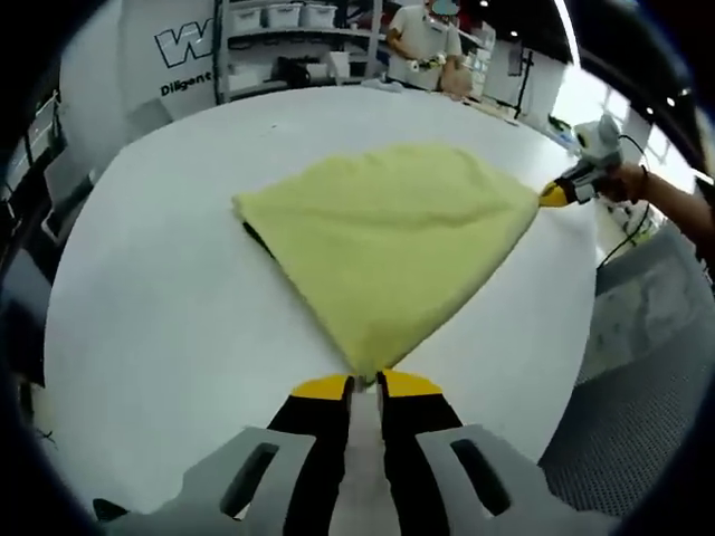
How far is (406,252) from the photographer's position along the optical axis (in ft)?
0.62

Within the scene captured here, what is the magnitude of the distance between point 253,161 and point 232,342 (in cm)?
26.2

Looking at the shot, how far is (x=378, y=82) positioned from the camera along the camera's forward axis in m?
0.92

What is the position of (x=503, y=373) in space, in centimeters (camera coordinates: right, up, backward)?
(9.6, -7.2, -13.0)

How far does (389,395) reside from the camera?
0.09 m

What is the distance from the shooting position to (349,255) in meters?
0.18

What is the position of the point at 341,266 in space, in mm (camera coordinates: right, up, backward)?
(-16, 1, -174)

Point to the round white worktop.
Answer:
(145, 302)

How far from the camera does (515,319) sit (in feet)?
0.52

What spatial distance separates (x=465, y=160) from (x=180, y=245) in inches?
16.25

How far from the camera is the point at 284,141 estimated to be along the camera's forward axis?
1.111ft

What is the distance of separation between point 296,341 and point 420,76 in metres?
1.58

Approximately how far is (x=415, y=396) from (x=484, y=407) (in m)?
0.07

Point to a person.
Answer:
(425, 34)

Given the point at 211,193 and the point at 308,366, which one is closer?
the point at 308,366

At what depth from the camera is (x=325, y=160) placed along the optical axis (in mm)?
278

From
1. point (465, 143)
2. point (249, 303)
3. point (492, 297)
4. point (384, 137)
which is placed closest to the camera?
point (249, 303)

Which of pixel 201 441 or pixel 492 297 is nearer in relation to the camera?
pixel 201 441

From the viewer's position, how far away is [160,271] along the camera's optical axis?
0.15 m
